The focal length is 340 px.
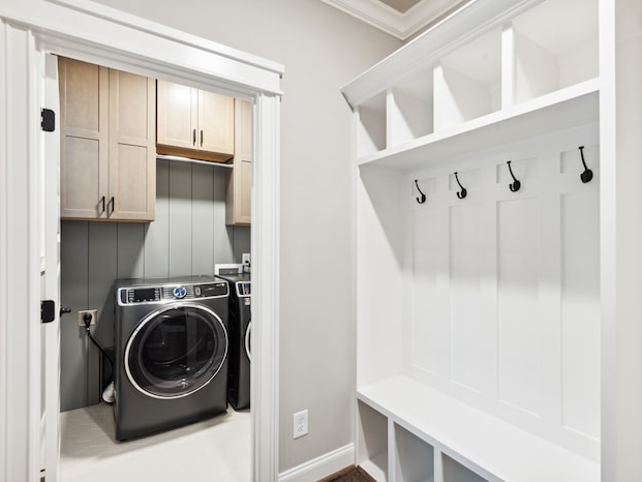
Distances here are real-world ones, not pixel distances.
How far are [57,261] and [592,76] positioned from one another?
2270 mm

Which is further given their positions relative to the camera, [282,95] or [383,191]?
[383,191]

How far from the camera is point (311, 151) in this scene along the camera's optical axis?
175 cm

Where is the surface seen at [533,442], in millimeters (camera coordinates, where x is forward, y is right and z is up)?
(1355, 841, -794)

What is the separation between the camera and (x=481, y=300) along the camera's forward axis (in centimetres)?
162

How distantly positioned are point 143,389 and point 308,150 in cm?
182

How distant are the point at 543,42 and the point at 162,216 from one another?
8.70 ft

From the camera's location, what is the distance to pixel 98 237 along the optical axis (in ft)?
8.41

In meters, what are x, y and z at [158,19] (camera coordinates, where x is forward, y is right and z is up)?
(1.34, -0.63, 0.87)

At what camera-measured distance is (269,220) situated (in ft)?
5.21

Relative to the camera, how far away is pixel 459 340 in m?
1.71

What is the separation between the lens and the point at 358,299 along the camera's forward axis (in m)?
1.87

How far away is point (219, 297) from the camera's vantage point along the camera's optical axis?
2446 millimetres

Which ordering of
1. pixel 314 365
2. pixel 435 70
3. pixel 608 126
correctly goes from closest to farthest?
pixel 608 126, pixel 435 70, pixel 314 365

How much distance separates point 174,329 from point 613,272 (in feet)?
7.56

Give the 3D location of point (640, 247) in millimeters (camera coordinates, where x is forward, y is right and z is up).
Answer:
(1009, 939, -20)

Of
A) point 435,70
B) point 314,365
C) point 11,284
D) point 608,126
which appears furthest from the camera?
point 314,365

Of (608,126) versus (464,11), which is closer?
(608,126)

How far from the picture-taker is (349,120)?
1891 millimetres

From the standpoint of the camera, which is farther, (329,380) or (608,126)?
(329,380)

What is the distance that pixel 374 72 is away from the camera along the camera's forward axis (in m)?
1.65

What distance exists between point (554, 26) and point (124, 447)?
3.03 metres

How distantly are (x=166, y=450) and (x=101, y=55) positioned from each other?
7.09ft
